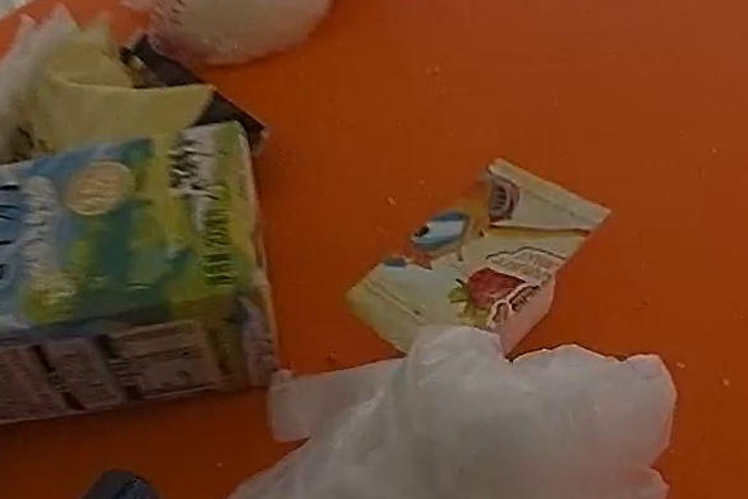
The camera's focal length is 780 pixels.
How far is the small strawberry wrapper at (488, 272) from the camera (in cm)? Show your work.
Actual span ≈ 3.1 cm
Opposite edges: (437, 214), (535, 325)
Apparent span = sqrt((535 - 437)^2 + (325 - 214)^2) = 148 px
Depth = focal length * actual span / apparent span = 780 * 3.1 / 148 = 16.3 cm
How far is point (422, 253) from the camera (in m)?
0.158
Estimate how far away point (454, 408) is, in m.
0.115
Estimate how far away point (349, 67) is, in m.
0.230
